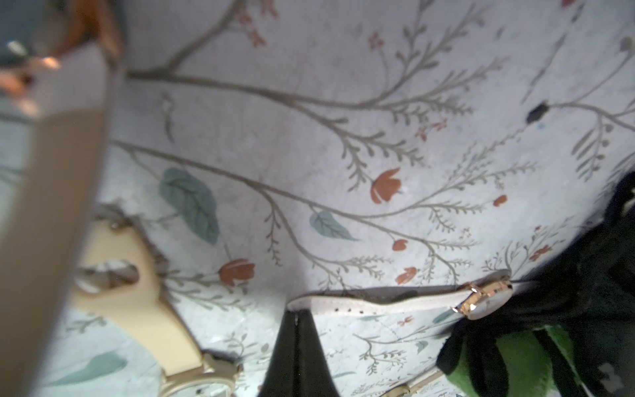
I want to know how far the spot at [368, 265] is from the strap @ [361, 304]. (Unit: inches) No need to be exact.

1

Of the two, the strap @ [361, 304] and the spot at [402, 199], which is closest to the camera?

spot at [402, 199]

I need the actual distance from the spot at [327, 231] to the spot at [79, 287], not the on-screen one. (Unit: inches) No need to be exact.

3

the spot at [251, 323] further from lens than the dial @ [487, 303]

No

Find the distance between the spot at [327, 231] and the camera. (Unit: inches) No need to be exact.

3

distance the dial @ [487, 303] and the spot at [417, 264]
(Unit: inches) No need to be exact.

3

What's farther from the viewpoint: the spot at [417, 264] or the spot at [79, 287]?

spot at [417, 264]

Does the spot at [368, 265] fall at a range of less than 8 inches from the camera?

Yes

